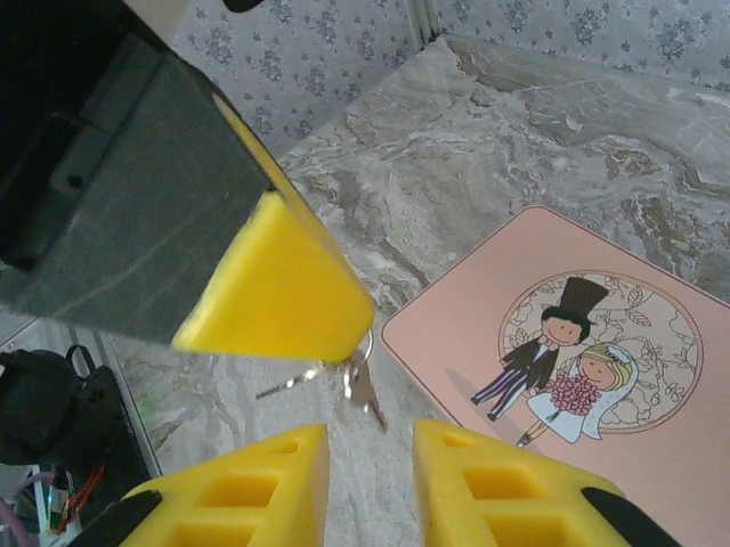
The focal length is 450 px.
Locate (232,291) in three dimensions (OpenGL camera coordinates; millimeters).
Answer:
(-25, -3, -83)

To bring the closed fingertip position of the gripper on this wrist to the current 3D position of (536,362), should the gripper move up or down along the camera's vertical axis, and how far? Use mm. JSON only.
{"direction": "down", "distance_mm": 23}

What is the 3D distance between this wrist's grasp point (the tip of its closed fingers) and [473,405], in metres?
0.215

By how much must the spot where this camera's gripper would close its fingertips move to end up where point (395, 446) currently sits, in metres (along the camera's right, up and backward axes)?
(0.023, -0.111, -0.284)

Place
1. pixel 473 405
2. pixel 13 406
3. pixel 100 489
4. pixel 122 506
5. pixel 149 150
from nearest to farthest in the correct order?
pixel 122 506 < pixel 149 150 < pixel 473 405 < pixel 13 406 < pixel 100 489

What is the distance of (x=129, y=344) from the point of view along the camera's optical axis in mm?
563

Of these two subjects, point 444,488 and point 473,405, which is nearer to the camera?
point 444,488

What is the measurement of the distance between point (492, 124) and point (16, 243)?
582 mm

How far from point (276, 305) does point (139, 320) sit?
25 mm

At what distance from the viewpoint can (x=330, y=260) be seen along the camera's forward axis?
0.300 ft

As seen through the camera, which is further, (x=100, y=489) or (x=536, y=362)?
(x=100, y=489)

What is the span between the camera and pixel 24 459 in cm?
39.2

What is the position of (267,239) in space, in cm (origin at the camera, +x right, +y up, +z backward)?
(-1.8, 0.6, -8.3)

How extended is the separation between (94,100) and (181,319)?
50 millimetres

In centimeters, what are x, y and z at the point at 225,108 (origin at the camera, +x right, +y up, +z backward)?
(-3.1, 3.6, -9.6)

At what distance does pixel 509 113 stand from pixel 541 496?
0.605m

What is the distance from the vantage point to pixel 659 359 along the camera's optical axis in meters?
0.269

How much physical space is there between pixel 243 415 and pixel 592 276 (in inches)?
13.47

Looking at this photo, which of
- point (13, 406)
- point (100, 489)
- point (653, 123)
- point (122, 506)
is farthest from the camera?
point (653, 123)

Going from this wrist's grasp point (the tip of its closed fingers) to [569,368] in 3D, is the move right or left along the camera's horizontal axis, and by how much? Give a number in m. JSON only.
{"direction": "right", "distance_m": 0.129}

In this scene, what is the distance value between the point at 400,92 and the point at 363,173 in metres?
0.187

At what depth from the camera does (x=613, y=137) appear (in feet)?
1.658

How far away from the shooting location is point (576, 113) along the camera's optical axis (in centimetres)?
54.8

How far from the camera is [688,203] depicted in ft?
1.391

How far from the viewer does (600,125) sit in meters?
0.523

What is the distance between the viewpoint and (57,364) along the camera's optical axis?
410mm

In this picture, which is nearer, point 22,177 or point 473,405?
point 22,177
